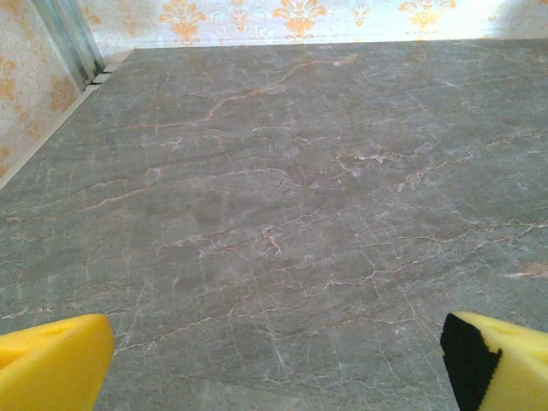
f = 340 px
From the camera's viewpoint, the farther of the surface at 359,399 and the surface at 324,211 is the surface at 324,211.
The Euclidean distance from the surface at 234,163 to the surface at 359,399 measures 7.2 in.
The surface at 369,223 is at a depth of 8.6 in.
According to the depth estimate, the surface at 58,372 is 3.0 in from the camera.
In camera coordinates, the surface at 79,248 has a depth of 8.8 in.
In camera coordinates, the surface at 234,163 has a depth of 10.6 in.
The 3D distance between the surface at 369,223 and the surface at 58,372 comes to 7.2 in.
